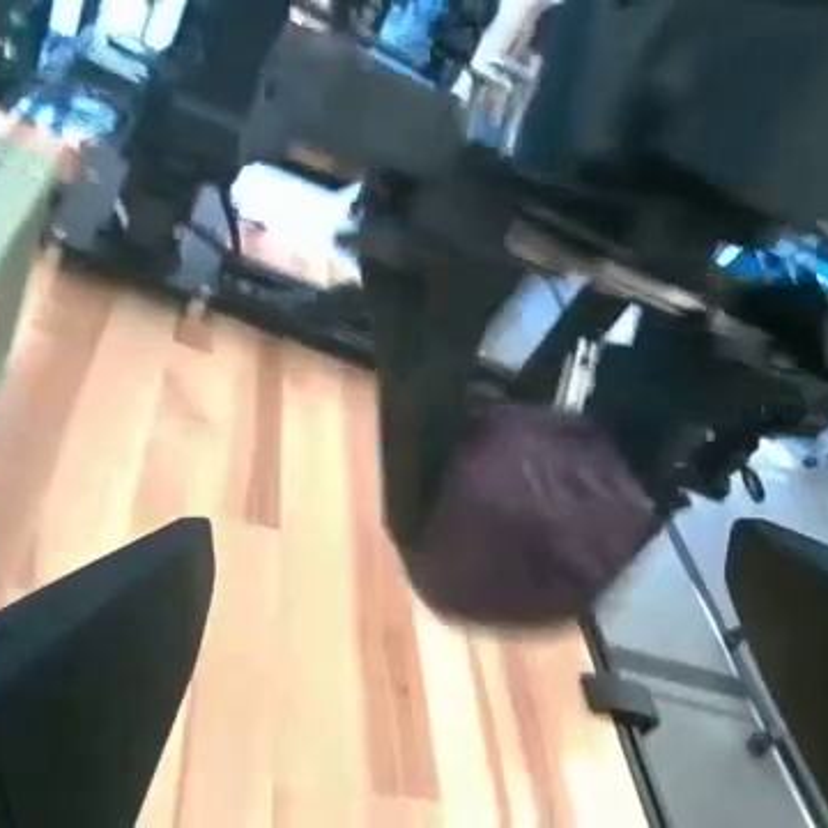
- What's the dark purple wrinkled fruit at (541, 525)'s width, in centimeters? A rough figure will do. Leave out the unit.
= 5
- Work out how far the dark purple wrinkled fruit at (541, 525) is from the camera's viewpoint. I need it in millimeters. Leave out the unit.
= 170
